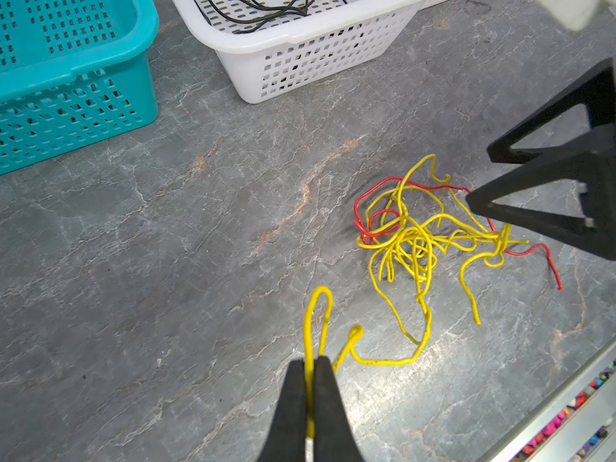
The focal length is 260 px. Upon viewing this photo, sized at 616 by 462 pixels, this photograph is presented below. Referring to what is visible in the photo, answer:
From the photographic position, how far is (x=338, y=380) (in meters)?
0.229

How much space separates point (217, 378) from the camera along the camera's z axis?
0.218 m

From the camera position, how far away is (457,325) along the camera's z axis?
0.837ft

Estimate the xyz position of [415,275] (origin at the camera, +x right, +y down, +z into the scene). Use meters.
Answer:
(0.106, 0.041, 0.259)

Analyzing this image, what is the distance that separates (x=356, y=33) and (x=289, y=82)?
7.7cm

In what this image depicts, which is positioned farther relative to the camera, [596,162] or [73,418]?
[73,418]

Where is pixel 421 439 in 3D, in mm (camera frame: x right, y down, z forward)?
(97, 166, 226)

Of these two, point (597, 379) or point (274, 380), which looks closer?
point (274, 380)

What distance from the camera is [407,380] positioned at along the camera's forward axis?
0.775 ft

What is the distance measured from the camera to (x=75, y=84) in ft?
0.595

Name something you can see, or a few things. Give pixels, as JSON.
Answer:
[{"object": "yellow cable", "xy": [305, 328]}]

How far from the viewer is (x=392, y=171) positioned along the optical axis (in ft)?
0.956

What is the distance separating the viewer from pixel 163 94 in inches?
11.06

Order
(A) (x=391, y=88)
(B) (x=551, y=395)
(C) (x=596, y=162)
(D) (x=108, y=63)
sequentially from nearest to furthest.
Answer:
(C) (x=596, y=162), (D) (x=108, y=63), (B) (x=551, y=395), (A) (x=391, y=88)

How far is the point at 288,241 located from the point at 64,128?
21.1 centimetres

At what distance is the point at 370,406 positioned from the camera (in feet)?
0.746

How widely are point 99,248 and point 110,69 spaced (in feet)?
0.460

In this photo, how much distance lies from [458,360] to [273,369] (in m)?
0.172
